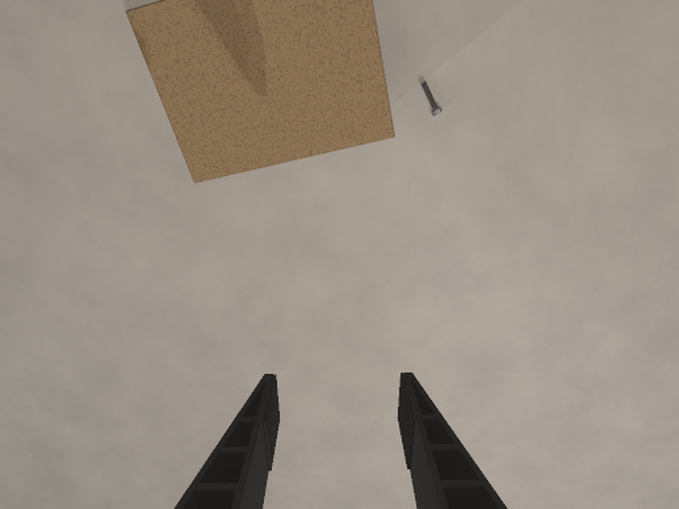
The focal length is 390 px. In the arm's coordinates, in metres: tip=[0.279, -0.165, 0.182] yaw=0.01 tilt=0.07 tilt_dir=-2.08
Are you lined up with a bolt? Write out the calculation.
Bolt: at (431, 98)
Spot straight below the gripper: (345, 194)
Gap right in the picture ≈ 0.058 m
Gap up in the picture ≈ 0.067 m
Picture right, in the arm's axes = (cos(yaw), sin(yaw)) = (cos(0.01), sin(0.01)) = (1.000, 0.010)
Picture up, in the arm's axes = (-sin(yaw), cos(yaw)) = (-0.010, 1.000)
Move = gap right × picture right + gap up × picture up = 0.058 × (1.000, 0.010) + 0.067 × (-0.010, 1.000) = (0.057, 0.068) m
New position = tip + move = (0.279, -0.165) + (0.057, 0.068) = (0.336, -0.097) m
Distance to move = √(0.057² + 0.068²) = 0.089 m
Lined up (within 0.02 m)? 0.089 ≥ 0.02, so no
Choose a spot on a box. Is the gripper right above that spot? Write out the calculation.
Box: at (264, 78)
Spot straight below the gripper: (345, 194)
Gap right in the picture ≈ -0.035 m
Gap up in the picture ≈ 0.083 m
Picture right, in the arm's axes = (cos(yaw), sin(yaw)) = (cos(0.01), sin(0.01)) = (1.000, 0.010)
Picture up, in the arm's axes = (-sin(yaw), cos(yaw)) = (-0.010, 1.000)
Move = gap right × picture right + gap up × picture up = -0.035 × (1.000, 0.010) + 0.083 × (-0.010, 1.000) = (-0.036, 0.083) m
New position = tip + move = (0.279, -0.165) + (-0.036, 0.083) = (0.243, -0.082) m
Distance to move = √((-0.036)² + 0.083²) = 0.090 m
Lined up (within 0.02 m)? 0.090 ≥ 0.02, so no
